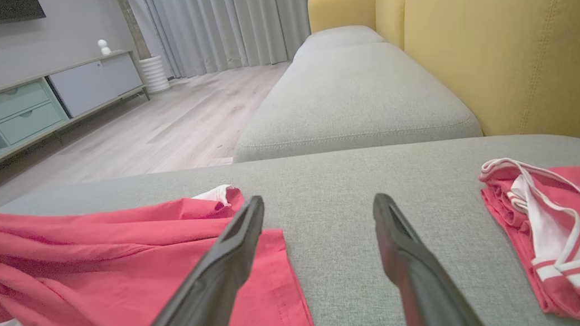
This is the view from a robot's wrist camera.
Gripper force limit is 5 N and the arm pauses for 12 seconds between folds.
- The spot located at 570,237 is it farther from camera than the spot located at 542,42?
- No.
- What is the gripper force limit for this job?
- 5 N
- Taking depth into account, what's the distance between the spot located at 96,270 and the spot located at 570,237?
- Around 39.0 centimetres.
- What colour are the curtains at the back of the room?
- The curtains are grey.
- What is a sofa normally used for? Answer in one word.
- Sitting
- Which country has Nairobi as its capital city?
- Kenya
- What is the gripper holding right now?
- Nothing
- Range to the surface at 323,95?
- Around 73.5 centimetres.
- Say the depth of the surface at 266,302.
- Around 20.8 centimetres.
